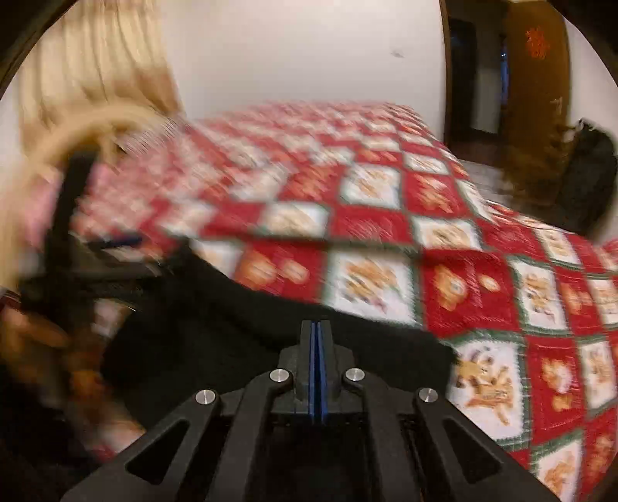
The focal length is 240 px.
Operator: Given point 381,265 and point 320,200, return the one farther from the camera.
Robot: point 320,200
Operator: Given point 447,96 and point 138,138, return the one farther from the camera.
Robot: point 447,96
Operator: Given point 473,150 and point 251,250, return the one farther from the camera.
Robot: point 473,150
Operator: Please tell me the depth of point 316,131 as seen from the camera. Give it in inches.
Robot: 25.3
Operator: I need the actual distance from point 138,138 to point 381,265, not the on-screen one. Give it in inches.
Robot: 75.2
